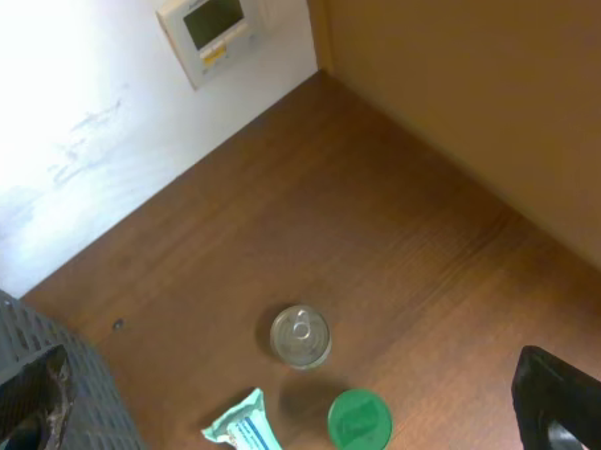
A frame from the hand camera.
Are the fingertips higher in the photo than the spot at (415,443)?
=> Yes.
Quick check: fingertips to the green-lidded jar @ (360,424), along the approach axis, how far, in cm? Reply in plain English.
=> Counting only the direction the gripper points, the green-lidded jar @ (360,424) is ahead of the jaw tips by 23.2 cm.
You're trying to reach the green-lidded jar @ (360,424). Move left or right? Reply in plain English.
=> The green-lidded jar @ (360,424) lies to the gripper's right.
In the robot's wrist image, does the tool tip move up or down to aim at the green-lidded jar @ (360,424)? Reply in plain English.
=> From the wrist cam's viewpoint, getting the tool on the green-lidded jar @ (360,424) means going down.
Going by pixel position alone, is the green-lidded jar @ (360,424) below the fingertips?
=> Yes.
